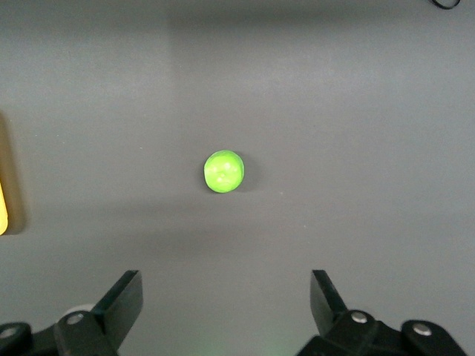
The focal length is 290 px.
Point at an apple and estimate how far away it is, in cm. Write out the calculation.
Pixel: (223, 171)
Opposite edges: (220, 150), (227, 192)
Size in the image = √((227 − 220)² + (192 − 150)²) = 43 px
Physical size ≈ 7.7 cm
Depth = focal length × physical size ÷ size in the image = 290 × 7.7 ÷ 43 = 51.9 cm
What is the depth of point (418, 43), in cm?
51.7
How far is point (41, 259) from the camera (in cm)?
62.0
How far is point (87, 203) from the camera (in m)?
0.59
